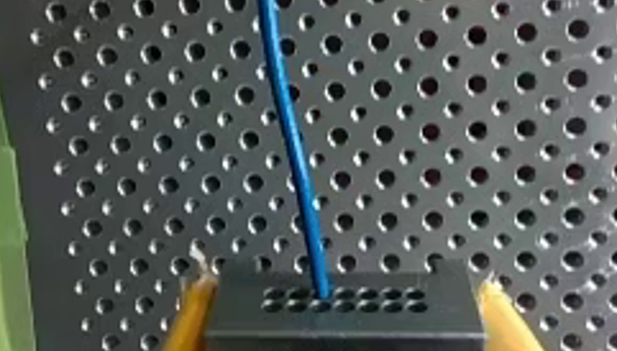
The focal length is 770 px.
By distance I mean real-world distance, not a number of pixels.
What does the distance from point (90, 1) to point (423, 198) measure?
0.168 metres

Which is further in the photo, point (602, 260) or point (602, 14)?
point (602, 260)

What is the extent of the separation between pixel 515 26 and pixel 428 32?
0.116 ft

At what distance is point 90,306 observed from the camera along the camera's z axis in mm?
378

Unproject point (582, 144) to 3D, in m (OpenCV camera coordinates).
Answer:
(0.116, -0.013, 0.322)

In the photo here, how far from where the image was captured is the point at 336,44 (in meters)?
0.332

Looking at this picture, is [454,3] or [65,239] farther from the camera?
[65,239]

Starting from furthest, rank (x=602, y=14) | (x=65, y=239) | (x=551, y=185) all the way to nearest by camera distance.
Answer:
1. (x=65, y=239)
2. (x=551, y=185)
3. (x=602, y=14)

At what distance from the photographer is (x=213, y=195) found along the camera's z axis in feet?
1.159

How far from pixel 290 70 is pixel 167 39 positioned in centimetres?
5.5

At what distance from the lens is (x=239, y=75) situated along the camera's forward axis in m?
0.337

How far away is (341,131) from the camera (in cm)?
34.2

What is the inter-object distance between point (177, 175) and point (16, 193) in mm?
80

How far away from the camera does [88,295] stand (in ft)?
1.237

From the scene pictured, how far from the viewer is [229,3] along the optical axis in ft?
1.089

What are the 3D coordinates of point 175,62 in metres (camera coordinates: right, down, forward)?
(-0.058, -0.049, 0.340)

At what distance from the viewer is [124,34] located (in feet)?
1.125
